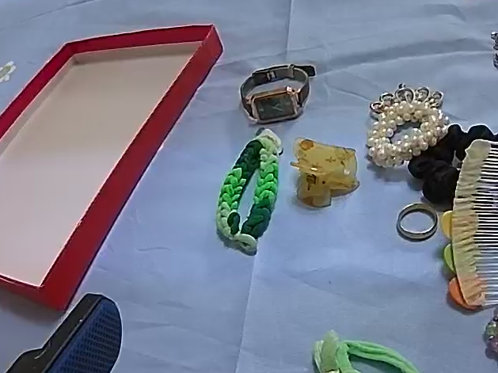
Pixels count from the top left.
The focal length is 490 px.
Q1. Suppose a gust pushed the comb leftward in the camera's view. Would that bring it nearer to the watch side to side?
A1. yes

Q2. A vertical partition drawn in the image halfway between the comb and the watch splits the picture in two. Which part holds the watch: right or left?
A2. left

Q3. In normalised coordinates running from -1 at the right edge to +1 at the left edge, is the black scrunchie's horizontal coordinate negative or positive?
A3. negative

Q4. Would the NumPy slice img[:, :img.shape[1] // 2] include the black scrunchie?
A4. no

